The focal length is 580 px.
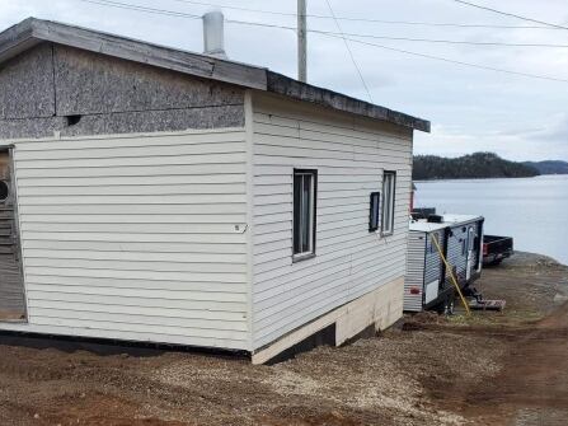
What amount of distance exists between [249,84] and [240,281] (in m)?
2.03

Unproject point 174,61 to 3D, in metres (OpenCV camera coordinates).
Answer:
(-1.12, -1.56, 5.89)

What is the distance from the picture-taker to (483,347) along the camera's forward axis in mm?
10590

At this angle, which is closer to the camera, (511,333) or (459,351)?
(459,351)

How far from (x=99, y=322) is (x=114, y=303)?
33 cm

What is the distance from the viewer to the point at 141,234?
6.39 metres

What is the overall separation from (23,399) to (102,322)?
1754mm

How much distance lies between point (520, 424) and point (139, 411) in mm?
4171

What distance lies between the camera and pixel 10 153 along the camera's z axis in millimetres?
6667

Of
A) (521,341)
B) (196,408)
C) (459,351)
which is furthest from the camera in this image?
(521,341)

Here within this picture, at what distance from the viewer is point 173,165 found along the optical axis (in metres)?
6.18

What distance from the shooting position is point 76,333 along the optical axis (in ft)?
22.2

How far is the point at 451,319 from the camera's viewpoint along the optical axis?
13.9 meters

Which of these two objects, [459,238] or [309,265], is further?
[459,238]

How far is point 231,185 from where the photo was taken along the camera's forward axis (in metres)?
6.01

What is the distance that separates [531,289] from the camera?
19.9 metres

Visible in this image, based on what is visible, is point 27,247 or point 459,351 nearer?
point 27,247

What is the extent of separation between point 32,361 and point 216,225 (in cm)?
259

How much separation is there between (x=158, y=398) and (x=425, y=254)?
346 inches

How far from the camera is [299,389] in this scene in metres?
5.85

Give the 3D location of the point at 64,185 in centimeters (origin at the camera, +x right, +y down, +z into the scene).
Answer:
(-256, -33, 652)

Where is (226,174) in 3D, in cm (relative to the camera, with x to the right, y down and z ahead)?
(-60, -40, 602)

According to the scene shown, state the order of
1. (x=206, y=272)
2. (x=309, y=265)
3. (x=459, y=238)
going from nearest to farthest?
(x=206, y=272)
(x=309, y=265)
(x=459, y=238)
